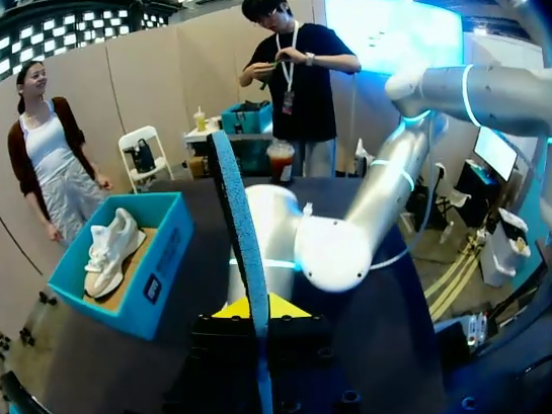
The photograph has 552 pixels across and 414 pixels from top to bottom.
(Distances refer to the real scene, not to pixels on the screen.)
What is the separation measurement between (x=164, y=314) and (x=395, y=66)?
179.2 cm

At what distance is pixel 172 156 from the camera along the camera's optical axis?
2.304m

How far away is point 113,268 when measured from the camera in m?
0.436

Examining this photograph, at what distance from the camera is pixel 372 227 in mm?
328

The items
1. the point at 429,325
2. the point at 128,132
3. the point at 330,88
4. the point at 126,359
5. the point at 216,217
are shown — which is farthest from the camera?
the point at 128,132

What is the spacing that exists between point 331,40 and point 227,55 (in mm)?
1356

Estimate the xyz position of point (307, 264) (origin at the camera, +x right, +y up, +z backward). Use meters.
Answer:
(0.042, -0.077, -0.277)

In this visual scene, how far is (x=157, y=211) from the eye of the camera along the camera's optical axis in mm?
586

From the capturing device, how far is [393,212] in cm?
33.6

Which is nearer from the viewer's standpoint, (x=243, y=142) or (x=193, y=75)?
(x=243, y=142)

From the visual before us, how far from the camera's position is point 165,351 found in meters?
0.333

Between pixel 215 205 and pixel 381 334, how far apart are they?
63.3cm

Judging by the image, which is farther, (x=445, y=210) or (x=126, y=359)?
(x=445, y=210)

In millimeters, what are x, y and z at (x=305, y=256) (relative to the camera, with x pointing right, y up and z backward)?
(40, -66, -279)

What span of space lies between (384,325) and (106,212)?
84.6 centimetres

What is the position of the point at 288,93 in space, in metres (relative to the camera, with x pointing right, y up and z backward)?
(0.068, 0.572, -0.975)

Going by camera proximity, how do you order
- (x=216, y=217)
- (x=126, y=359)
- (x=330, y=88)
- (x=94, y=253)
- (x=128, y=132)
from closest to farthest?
(x=126, y=359) → (x=94, y=253) → (x=216, y=217) → (x=330, y=88) → (x=128, y=132)

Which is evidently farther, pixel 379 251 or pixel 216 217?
pixel 216 217

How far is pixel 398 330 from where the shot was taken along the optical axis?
36.0cm

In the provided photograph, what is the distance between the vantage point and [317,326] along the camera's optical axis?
0.078 metres

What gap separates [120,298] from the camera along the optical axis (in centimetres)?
41.5

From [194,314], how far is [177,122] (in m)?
2.304

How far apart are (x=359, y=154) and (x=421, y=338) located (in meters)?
1.330
